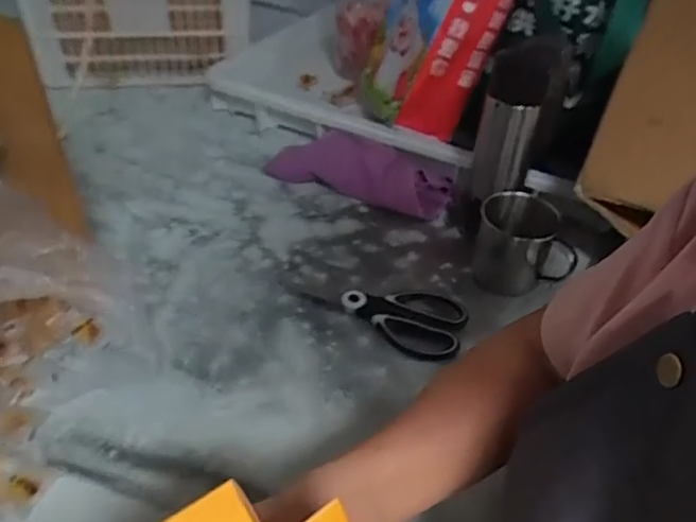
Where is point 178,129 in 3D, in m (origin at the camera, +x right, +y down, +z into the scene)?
(-0.254, -0.197, 0.930)

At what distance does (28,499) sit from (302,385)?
0.227 metres

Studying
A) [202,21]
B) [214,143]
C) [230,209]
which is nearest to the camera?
[230,209]

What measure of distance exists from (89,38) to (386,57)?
53.7 centimetres

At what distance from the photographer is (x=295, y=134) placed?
907 mm

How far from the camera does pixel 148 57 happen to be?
3.499 feet

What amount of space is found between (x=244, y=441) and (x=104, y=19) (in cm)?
91.2

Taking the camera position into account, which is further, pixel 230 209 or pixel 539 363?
pixel 230 209

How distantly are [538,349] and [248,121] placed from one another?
2.096 ft

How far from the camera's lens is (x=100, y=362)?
1.856 feet

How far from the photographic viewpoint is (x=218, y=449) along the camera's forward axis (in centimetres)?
49.7

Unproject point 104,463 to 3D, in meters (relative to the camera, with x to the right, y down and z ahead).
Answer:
(-0.190, 0.158, 0.484)

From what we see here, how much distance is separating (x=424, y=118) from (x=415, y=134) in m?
0.024

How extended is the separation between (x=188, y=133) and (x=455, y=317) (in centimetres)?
52.0

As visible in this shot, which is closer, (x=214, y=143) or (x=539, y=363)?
(x=539, y=363)

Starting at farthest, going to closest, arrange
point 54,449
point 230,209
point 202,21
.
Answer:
1. point 202,21
2. point 230,209
3. point 54,449

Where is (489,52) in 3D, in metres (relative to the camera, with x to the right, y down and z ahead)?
(0.166, -0.244, 0.724)

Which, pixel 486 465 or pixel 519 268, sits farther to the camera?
pixel 519 268

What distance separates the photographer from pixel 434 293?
2.132ft

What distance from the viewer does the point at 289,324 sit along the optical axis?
609 mm

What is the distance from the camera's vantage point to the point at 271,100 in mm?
907

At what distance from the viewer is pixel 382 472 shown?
14.76 inches

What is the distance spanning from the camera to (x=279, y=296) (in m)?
0.642
